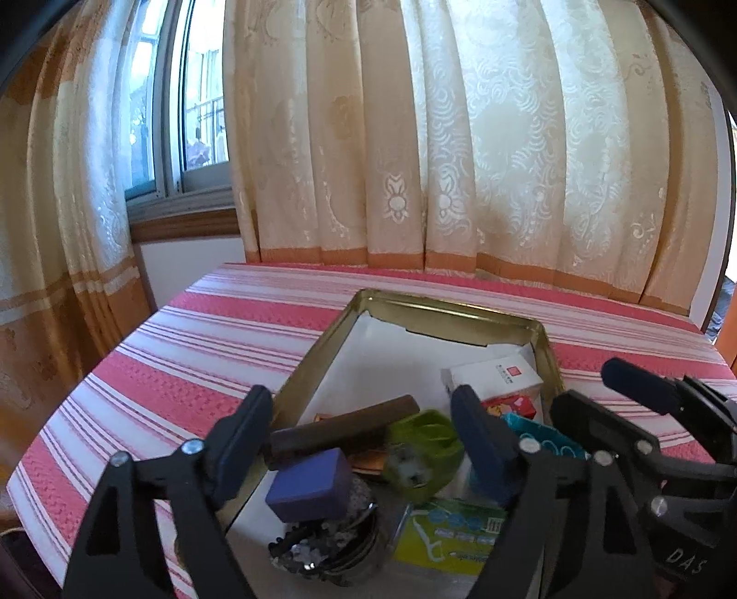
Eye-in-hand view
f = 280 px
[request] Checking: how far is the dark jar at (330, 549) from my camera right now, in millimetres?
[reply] About 97 millimetres
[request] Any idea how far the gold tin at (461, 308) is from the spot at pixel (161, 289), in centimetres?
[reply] About 80.9 centimetres
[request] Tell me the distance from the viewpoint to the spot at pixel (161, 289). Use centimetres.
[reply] About 68.4 centimetres
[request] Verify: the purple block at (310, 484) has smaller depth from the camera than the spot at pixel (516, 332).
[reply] Yes
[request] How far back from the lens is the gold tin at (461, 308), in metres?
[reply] About 0.279 metres
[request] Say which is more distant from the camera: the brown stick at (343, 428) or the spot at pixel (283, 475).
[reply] The brown stick at (343, 428)
